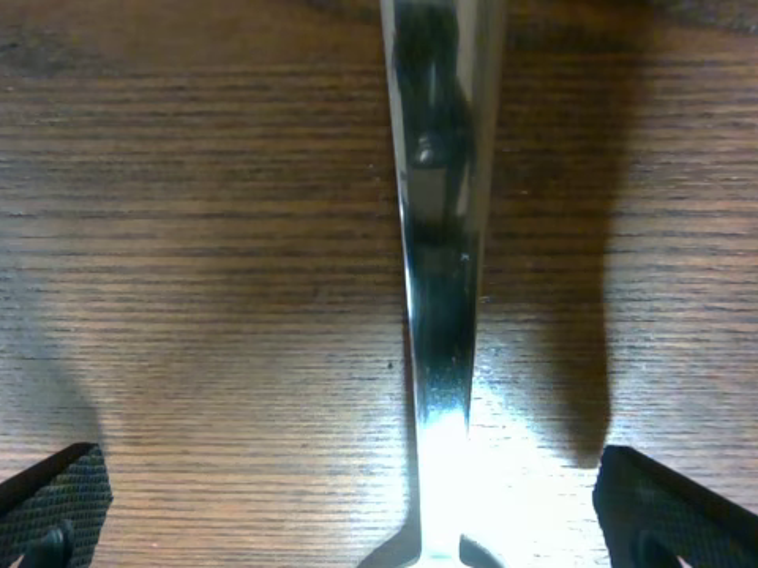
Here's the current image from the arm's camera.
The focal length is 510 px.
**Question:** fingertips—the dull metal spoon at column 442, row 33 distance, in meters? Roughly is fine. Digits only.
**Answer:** 0.07

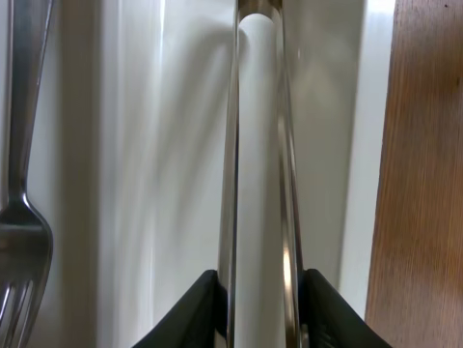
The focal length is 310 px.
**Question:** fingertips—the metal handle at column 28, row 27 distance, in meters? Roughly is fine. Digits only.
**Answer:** 0.15

